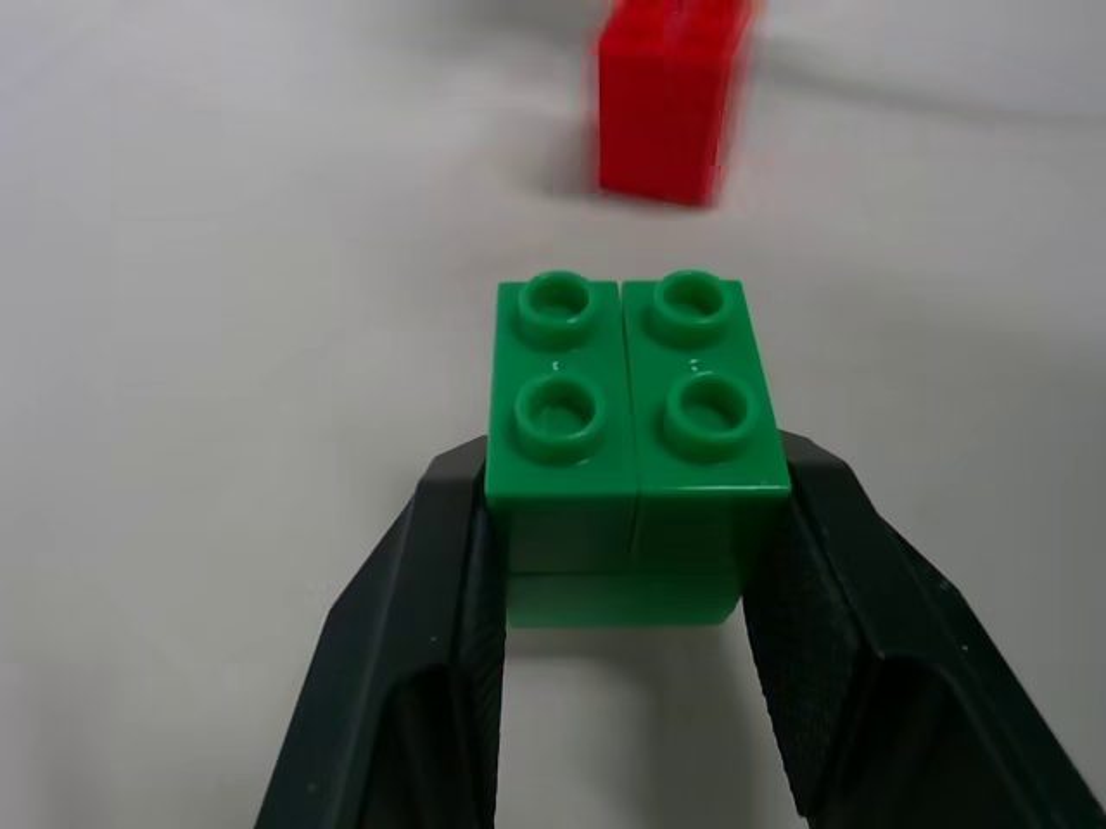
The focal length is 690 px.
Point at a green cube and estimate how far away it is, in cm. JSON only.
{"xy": [562, 470], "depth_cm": 7.3}
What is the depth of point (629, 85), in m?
0.150
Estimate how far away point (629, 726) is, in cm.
9.8
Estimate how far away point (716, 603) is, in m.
0.095
